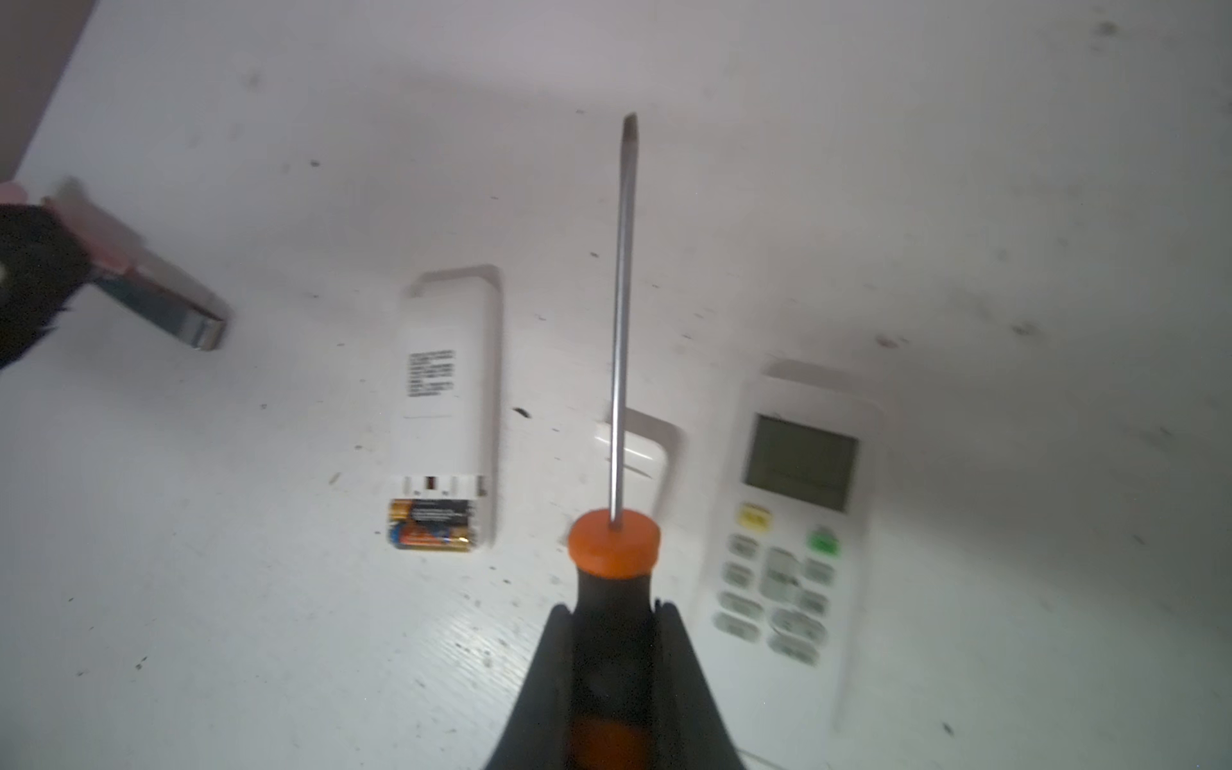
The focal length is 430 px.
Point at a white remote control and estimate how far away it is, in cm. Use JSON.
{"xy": [447, 380], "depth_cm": 21.0}
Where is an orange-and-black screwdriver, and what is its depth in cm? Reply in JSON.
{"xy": [617, 540], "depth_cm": 8.4}
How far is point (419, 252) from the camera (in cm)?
24.7
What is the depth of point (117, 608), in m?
0.26
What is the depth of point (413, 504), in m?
0.21
